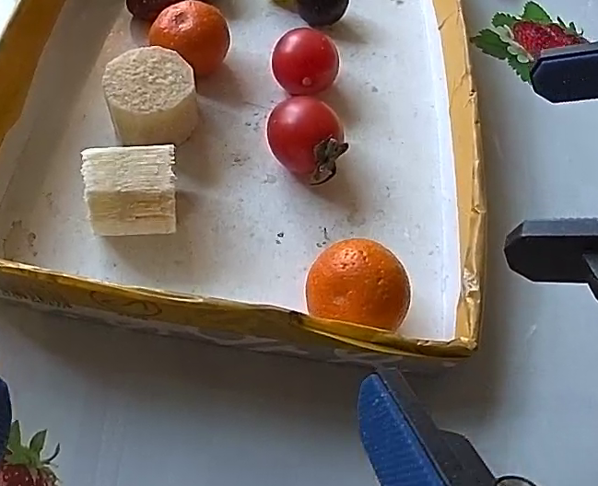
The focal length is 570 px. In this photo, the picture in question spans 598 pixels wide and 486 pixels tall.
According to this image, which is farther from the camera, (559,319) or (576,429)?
(559,319)

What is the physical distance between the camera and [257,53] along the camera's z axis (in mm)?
264

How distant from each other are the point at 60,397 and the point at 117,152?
0.295 ft

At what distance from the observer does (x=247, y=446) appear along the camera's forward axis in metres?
0.184

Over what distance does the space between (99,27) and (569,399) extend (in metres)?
0.275

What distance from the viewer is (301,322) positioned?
0.160 m

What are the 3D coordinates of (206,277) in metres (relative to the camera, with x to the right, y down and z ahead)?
(-0.034, 0.013, 0.207)

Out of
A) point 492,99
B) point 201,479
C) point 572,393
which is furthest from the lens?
point 492,99

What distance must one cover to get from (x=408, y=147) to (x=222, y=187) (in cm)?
8.5

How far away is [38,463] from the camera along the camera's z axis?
0.171 meters

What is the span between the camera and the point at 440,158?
0.247 meters

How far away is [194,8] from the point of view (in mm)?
233

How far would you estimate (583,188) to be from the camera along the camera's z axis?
10.12 inches

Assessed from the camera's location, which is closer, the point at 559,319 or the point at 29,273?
the point at 29,273

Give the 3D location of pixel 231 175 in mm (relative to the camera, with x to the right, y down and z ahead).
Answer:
(-27, -28, 230)

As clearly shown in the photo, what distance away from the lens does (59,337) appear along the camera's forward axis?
0.191 meters

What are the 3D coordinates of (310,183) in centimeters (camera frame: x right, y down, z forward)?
(0.5, -2.4, 23.2)

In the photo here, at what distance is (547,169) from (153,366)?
0.202 metres

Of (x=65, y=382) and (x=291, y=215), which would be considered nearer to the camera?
(x=65, y=382)

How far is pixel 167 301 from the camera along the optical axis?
0.511 feet

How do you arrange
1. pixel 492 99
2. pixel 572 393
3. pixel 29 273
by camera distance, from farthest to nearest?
pixel 492 99 > pixel 572 393 > pixel 29 273

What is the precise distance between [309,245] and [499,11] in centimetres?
20.8

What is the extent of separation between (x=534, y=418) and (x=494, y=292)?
0.053m
